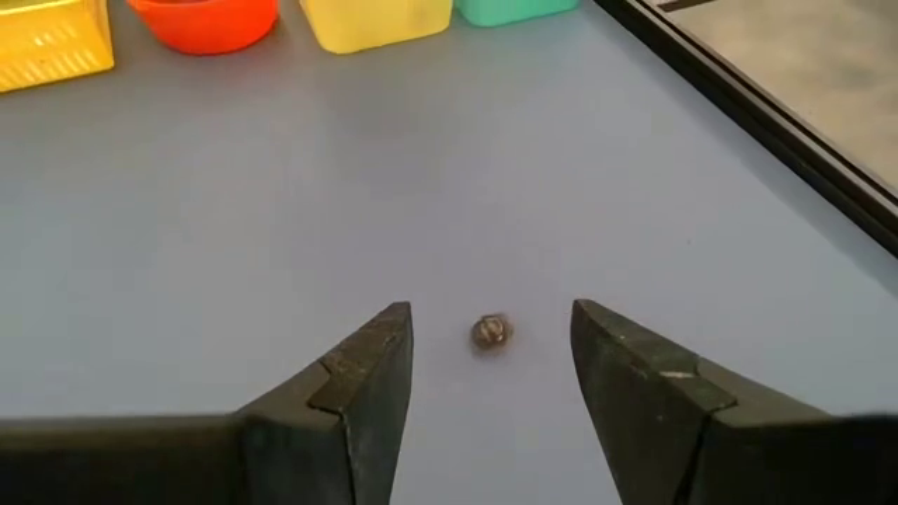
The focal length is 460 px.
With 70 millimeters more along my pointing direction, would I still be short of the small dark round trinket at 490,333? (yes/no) yes
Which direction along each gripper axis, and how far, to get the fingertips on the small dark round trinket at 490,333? right 11 millimeters, down 64 millimeters, forward 106 millimeters
